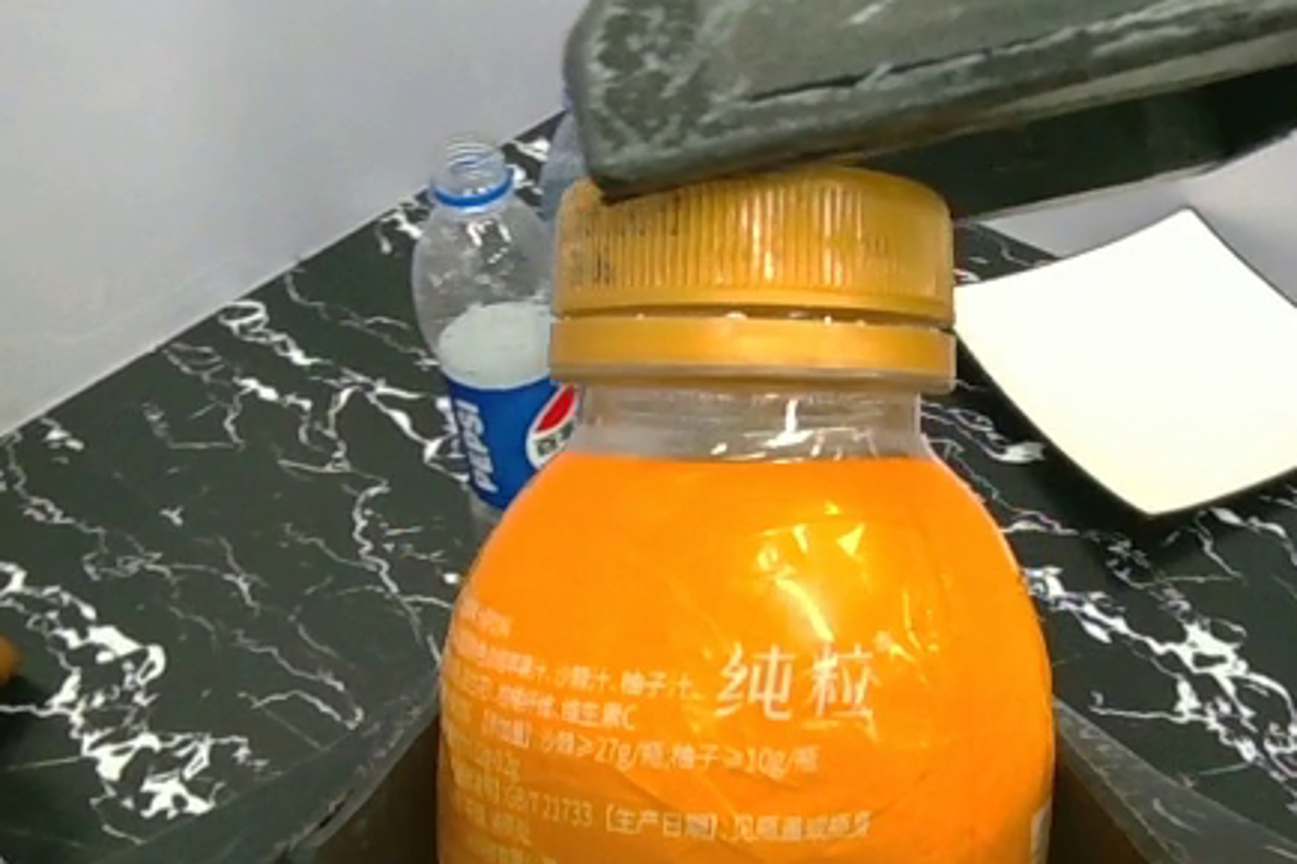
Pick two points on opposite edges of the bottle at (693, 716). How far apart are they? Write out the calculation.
Actual size ≈ 5.7 cm
Edges: (443, 716), (1050, 716)
Apparent size = 1050 - 443 = 607 px
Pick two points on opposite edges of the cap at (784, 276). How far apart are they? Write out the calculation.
Actual size ≈ 3.6 cm
Edges: (557, 271), (952, 281)
Apparent size = √((952 - 557)² + (281 - 271)²) = 395 px
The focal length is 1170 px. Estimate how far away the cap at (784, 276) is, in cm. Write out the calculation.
Depth = focal length × actual size / apparent size = 1170 × 3.6 / 395 = 10.7 cm
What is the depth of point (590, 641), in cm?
9.7
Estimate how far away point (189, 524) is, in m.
0.622
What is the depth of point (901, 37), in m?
0.087
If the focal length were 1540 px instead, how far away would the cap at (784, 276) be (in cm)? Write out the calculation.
Depth = focal length × actual size / apparent size = 1540 × 3.6 / 395 = 14.0 cm
